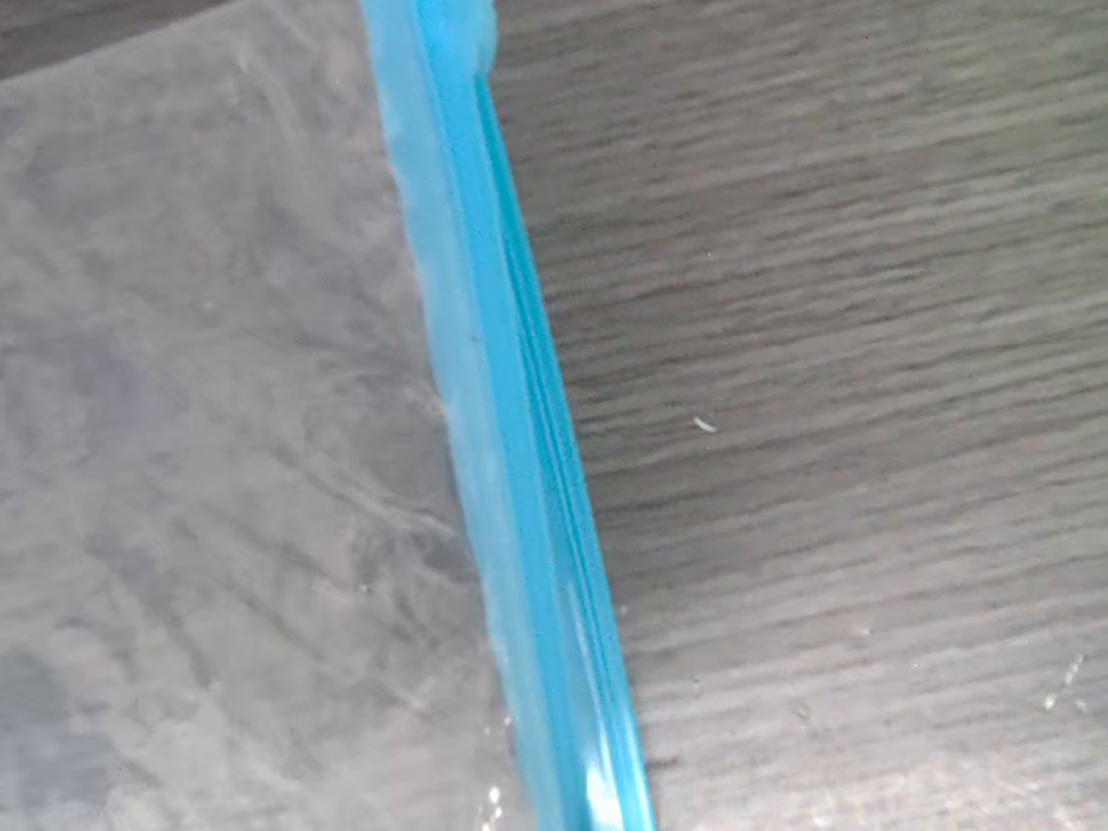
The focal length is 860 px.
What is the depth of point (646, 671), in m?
0.118
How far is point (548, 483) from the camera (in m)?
0.111
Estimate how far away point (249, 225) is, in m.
0.108
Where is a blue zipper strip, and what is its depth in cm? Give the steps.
Location: (611, 800)
Endpoints: (446, 412), (562, 389)
Size in pixels = sqrt((562 - 446)^2 + (412 - 389)^2) = 118 px
Physical size: about 1.5 cm
Distance from the camera = focal length * physical size / size in pixels = 860 * 1.5 / 118 = 10.9 cm
